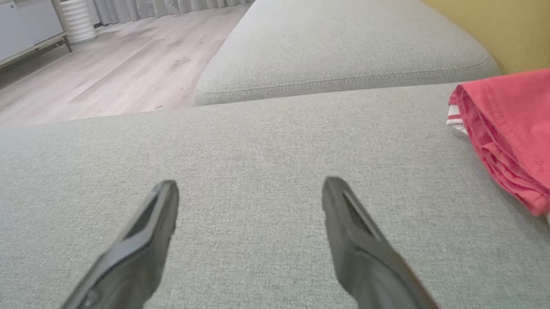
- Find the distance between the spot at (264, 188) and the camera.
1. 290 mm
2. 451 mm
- 1
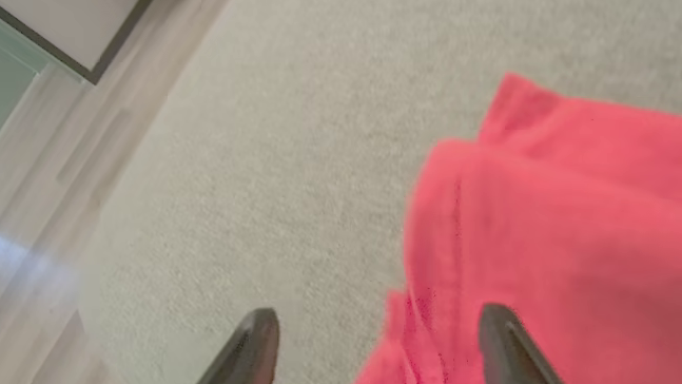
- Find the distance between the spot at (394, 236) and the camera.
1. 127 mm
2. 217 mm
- 2
